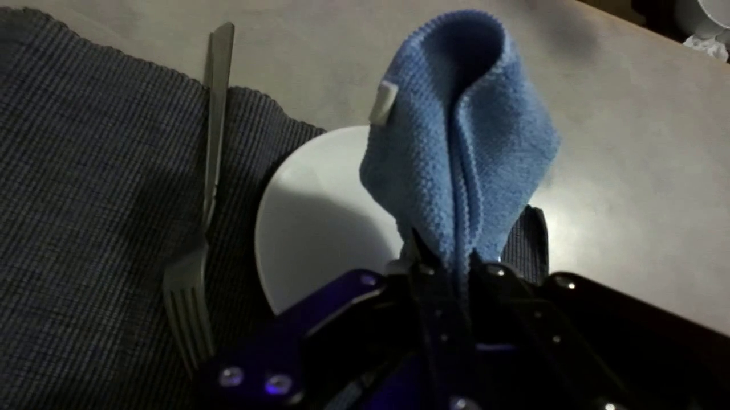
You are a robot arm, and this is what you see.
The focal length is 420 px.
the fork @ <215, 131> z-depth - 21.8 cm
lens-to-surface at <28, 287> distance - 17.5 cm
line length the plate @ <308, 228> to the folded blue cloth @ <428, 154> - 9.8 cm
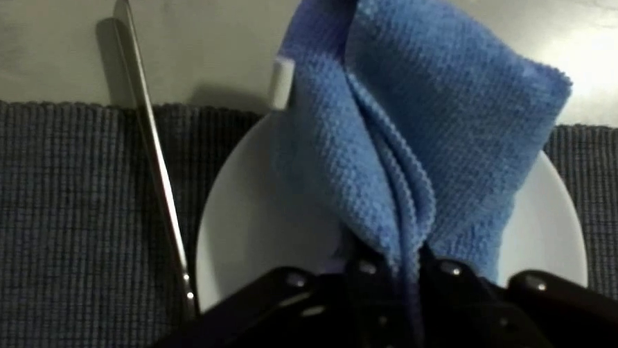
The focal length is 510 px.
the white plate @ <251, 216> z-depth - 17.7 cm
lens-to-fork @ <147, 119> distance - 18.5 cm
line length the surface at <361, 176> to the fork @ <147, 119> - 9.3 cm
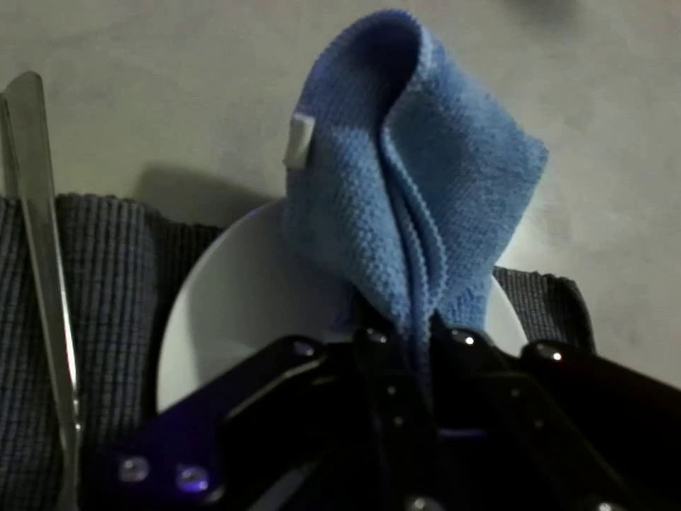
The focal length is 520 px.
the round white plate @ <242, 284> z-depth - 17.0 cm
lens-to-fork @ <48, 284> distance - 14.4 cm
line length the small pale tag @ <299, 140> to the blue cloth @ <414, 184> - 3.5 cm
